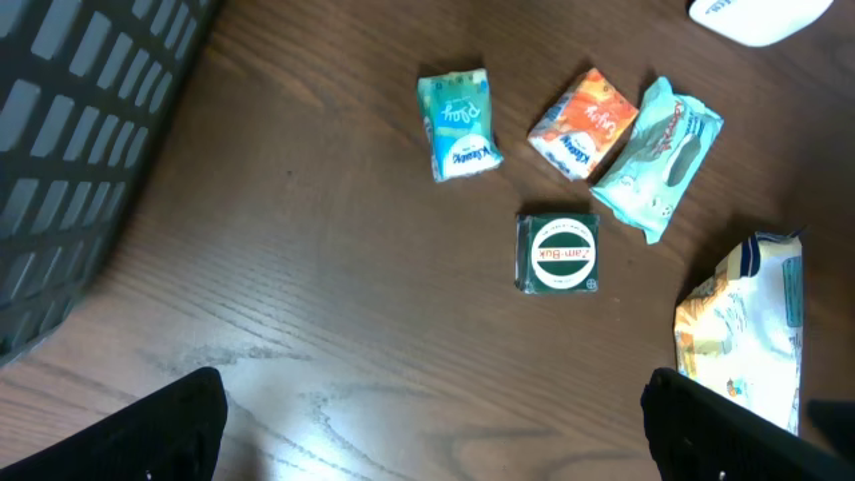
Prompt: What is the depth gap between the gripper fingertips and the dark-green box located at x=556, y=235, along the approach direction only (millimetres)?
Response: 237 mm

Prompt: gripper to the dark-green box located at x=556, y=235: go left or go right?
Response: right

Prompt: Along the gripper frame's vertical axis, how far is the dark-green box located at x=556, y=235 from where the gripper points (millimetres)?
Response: down 73 mm

